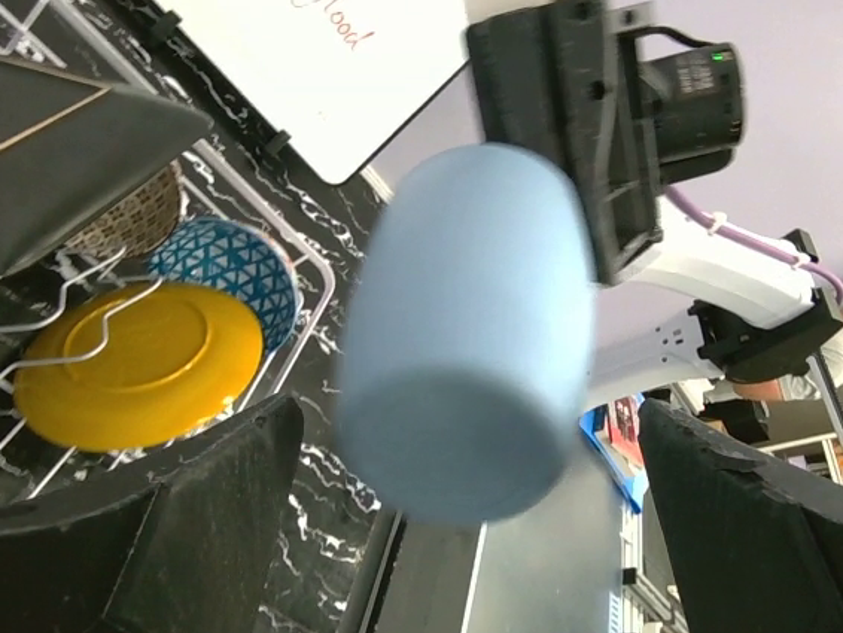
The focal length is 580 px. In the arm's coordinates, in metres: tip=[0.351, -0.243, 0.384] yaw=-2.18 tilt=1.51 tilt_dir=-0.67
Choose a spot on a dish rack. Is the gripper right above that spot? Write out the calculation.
Dish rack: at (37, 466)
Where the gripper would land: (471, 402)
Error right in the image ≈ 0.001 m
Error up in the image ≈ 0.072 m (measured in the arm's xy plane; from this camera angle, the point appears below the landing spot)
Image right, in the arm's axes = (cos(yaw), sin(yaw)) = (cos(-2.18), sin(-2.18)) = (-0.572, -0.820)
Image up, in the arm's axes = (-sin(yaw), cos(yaw)) = (0.820, -0.572)
Move = error right × image right + error up × image up = 0.001 × (-0.572, -0.820) + 0.072 × (0.820, -0.572) = (0.058, -0.042) m
New position = tip + move = (0.351, -0.243) + (0.058, -0.042) = (0.409, -0.285) m
Distance to move = √(0.058² + (-0.042)²) = 0.072 m
Lined up (within 0.02 m)? 0.072 ≥ 0.02, so no
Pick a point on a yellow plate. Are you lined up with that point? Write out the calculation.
Yellow plate: at (180, 358)
Where the gripper would land: (471, 402)
Error right in the image ≈ 0.026 m (measured in the arm's xy plane; from this camera angle, the point appears left of the landing spot)
Error up in the image ≈ 0.129 m
Image right, in the arm's axes = (cos(yaw), sin(yaw)) = (cos(-2.18), sin(-2.18)) = (-0.572, -0.820)
Image up, in the arm's axes = (-sin(yaw), cos(yaw)) = (0.820, -0.572)
Move = error right × image right + error up × image up = 0.026 × (-0.572, -0.820) + 0.129 × (0.820, -0.572) = (0.091, -0.095) m
New position = tip + move = (0.351, -0.243) + (0.091, -0.095) = (0.442, -0.338) m
Distance to move = √(0.091² + (-0.095)²) = 0.132 m
Lined up (within 0.02 m)? 0.132 ≥ 0.02, so no
